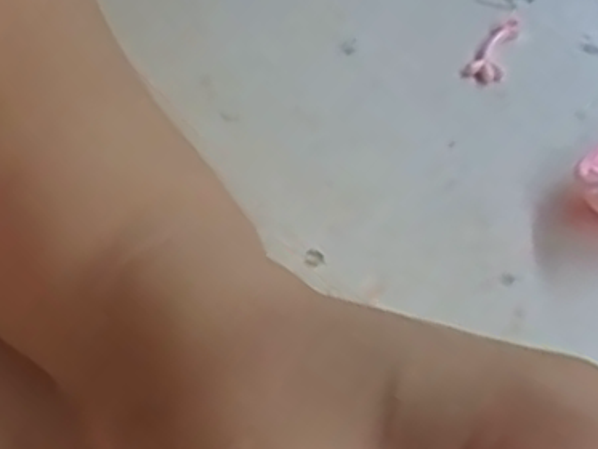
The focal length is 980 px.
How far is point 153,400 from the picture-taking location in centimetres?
13.5

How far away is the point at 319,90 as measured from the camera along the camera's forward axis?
29.1 cm

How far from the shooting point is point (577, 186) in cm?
26.0

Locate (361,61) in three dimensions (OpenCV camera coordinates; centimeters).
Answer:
(1.9, -5.0, 30.2)

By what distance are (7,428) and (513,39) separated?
19.6 cm

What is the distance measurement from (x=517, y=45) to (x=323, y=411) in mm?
219

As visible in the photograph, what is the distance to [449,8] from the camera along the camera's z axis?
32.7 centimetres

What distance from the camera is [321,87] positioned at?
0.292 meters

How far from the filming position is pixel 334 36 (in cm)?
31.3

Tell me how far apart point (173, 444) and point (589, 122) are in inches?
8.06

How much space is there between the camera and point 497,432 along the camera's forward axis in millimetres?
115

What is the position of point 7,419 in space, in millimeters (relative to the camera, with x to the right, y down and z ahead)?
(-64, 43, 212)

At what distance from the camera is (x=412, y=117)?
0.944ft

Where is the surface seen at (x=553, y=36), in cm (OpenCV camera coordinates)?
(8.2, -6.0, 31.8)

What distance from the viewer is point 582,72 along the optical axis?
0.308m
